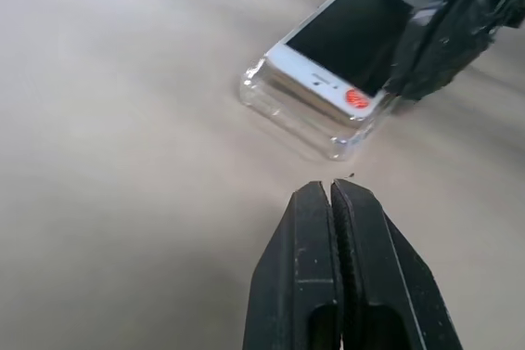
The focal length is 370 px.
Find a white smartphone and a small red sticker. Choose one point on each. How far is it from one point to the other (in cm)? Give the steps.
White smartphone: pixel (310, 60), depth ≈ 15.8 cm
Small red sticker: pixel (355, 98), depth ≈ 15.1 cm
Difference across the image ≈ 2.6 cm
Depth difference = 15.8 - 15.1 = 0.7 cm
Distance = √(difference across the image² + depth difference²) = √(2.6² + 0.7²) = 2.7 cm
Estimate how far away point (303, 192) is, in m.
0.082
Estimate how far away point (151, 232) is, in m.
0.111
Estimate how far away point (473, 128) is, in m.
0.170
